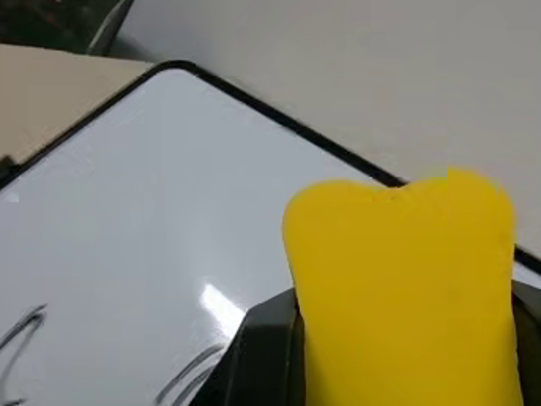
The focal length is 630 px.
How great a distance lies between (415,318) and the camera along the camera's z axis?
0.086 metres

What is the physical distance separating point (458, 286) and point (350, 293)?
16 mm

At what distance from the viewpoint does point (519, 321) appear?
0.273 feet

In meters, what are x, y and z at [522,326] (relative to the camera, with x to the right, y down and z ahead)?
(0.035, 0.017, 0.082)

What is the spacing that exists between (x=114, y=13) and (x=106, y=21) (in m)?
0.014

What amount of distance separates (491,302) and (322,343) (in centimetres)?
2.5

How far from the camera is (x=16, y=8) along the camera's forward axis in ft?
2.750

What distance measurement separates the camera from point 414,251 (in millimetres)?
91

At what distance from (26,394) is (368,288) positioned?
0.122 metres

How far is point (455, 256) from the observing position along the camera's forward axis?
0.293ft

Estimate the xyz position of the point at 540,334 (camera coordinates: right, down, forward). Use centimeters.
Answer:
(3.5, 1.7, 7.6)

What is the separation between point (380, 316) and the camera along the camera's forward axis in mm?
87

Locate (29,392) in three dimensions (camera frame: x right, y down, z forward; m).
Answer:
(-0.065, 0.052, 0.173)

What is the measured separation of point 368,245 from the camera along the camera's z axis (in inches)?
3.65

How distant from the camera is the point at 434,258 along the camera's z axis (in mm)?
90

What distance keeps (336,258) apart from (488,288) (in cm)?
2.2

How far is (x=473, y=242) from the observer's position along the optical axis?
90 millimetres
